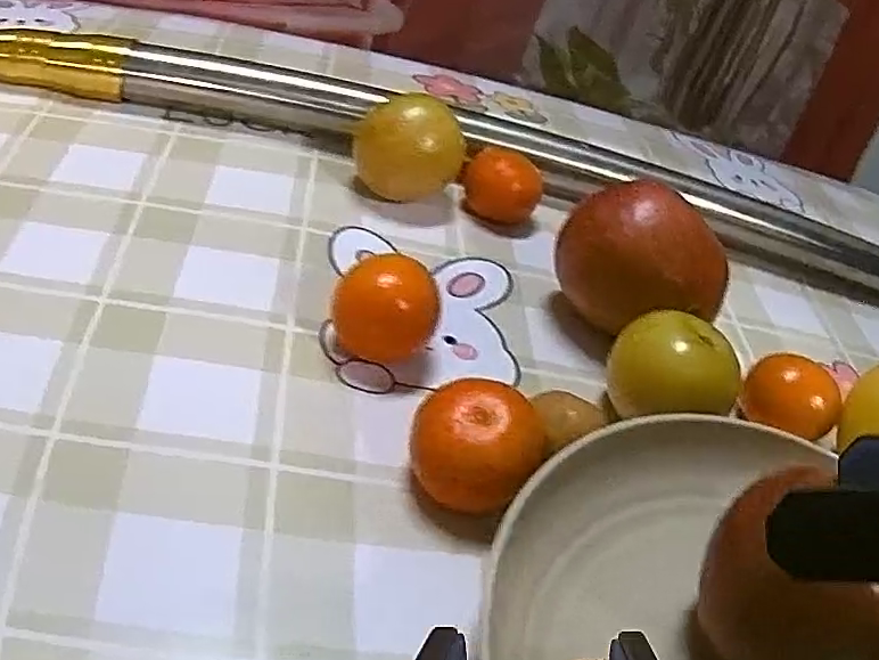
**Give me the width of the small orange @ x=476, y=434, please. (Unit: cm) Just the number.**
3.6

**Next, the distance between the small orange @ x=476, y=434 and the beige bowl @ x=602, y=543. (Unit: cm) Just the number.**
5.0

